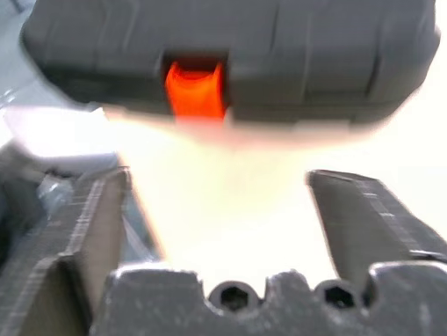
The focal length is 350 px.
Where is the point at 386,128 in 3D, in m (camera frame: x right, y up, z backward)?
(0.098, 0.024, -0.219)

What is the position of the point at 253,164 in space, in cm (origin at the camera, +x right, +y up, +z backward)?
(1.8, 0.2, -22.0)

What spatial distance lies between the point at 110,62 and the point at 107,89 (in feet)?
0.068

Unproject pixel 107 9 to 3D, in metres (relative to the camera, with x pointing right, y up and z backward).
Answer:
(-0.066, 0.091, -0.197)

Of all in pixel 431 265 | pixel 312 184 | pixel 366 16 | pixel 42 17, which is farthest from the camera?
pixel 42 17

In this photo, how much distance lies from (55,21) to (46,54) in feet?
0.069

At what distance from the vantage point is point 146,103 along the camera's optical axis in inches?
8.17

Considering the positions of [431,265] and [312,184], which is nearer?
[431,265]

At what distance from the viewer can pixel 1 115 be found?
40.3cm

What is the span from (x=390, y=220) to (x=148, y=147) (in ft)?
0.605

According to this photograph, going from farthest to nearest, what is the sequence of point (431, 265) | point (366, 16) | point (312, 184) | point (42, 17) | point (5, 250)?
point (5, 250), point (42, 17), point (366, 16), point (312, 184), point (431, 265)

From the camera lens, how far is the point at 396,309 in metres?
0.053

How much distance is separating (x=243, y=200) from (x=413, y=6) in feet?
0.422

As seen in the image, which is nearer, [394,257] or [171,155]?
[394,257]

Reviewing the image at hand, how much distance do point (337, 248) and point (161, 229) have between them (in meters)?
0.139

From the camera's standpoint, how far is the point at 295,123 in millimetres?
208

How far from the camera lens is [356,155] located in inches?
8.43

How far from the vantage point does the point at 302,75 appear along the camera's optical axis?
0.573ft

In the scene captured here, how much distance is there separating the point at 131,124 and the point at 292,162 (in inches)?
4.41

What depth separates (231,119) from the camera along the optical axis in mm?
213

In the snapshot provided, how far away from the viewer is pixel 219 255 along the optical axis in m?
0.201

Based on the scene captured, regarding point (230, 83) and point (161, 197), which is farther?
point (161, 197)

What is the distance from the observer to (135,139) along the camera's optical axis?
237mm
